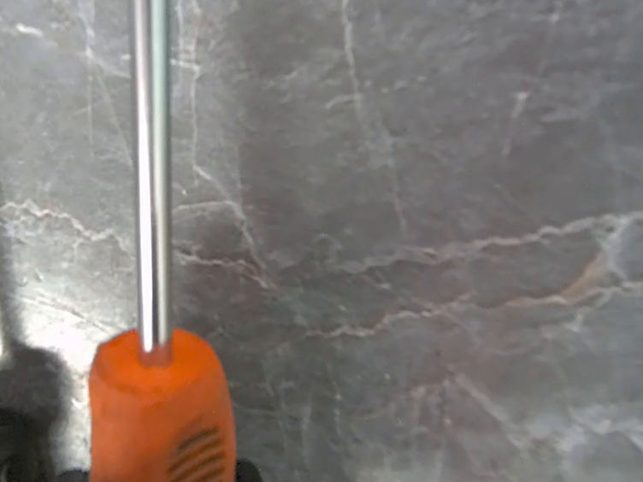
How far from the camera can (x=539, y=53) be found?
9.4 cm

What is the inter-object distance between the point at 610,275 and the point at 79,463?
0.310ft

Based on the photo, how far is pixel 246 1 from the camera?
8.7 centimetres

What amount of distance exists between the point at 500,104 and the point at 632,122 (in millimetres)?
18

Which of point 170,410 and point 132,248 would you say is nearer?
point 170,410

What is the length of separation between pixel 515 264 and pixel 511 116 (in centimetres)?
2.1

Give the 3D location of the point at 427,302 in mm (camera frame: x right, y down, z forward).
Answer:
(15, 9, 102)

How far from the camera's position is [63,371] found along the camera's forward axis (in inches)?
3.97

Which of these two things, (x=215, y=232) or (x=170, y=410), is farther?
(x=215, y=232)

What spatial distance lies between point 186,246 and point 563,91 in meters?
0.060

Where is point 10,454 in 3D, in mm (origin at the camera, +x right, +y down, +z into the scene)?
(-53, 34, 90)

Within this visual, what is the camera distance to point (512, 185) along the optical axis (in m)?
0.098

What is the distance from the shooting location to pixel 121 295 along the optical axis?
0.321ft

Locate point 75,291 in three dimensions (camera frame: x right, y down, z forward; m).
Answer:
(-0.044, 0.009, 0.097)

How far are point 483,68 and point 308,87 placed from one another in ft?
0.082

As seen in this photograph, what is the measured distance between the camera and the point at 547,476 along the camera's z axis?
0.368 ft

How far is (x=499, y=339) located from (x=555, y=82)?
3.8 cm

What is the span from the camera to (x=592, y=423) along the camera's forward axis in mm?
110

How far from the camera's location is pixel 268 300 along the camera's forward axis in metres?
0.100

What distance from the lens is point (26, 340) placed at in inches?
3.88

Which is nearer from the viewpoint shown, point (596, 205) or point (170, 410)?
point (170, 410)
